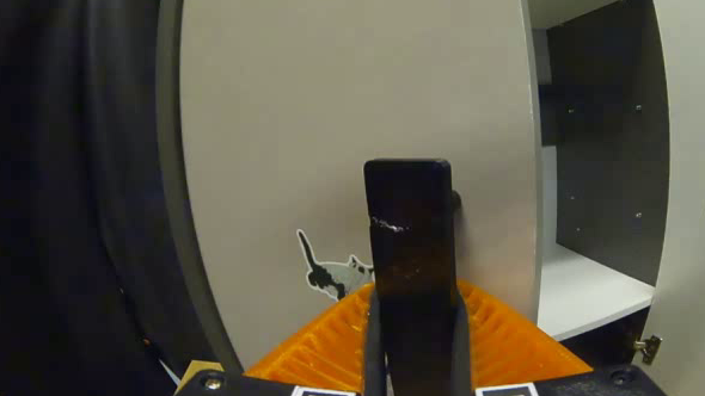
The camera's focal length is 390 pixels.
(1) Looking at this photo, is point column 387, row 208 or point column 114, row 193 farther from where the picture was taken?
Solution: point column 114, row 193
(2) farther from camera: point column 114, row 124 or point column 675, row 32?
Solution: point column 114, row 124
(3) For this image, determine the depth of point column 480, row 303. In centimeters, please.
Solution: about 13.5 cm
(4) Work out how far point column 230, row 252 is from the camera's viewpoint. In centimeters, please.
Solution: about 24.0 cm
